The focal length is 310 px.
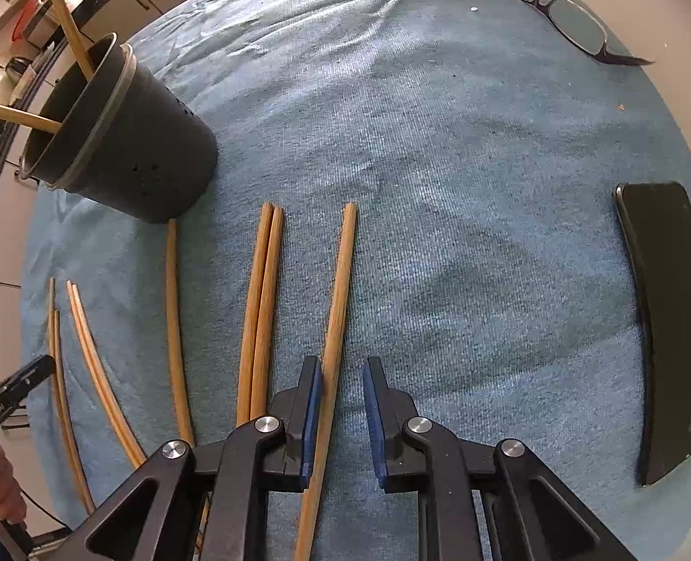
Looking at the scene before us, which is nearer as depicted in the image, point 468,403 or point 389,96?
point 468,403

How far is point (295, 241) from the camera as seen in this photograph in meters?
0.142

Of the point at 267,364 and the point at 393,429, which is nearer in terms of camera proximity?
the point at 393,429

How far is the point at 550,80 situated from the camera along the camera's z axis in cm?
12.4

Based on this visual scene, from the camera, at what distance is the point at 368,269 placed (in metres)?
0.132

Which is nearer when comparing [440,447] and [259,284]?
[440,447]

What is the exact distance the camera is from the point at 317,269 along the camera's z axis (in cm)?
13.8

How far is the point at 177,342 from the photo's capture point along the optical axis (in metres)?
0.146

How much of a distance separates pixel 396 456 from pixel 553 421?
0.086m

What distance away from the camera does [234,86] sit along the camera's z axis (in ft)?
0.569

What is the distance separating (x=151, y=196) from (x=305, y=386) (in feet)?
0.416

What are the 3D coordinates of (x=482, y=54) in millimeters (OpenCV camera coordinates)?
(85, -140, 136)

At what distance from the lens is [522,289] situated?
11.5 centimetres

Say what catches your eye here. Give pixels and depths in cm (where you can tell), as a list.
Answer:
- single chopstick [335, 302]: 13.1 cm
- black phone [664, 321]

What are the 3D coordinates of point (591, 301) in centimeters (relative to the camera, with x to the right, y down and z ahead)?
(11.2, 0.9, 10.6)

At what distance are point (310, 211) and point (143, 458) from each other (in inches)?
7.38

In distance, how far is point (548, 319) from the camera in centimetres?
11.0
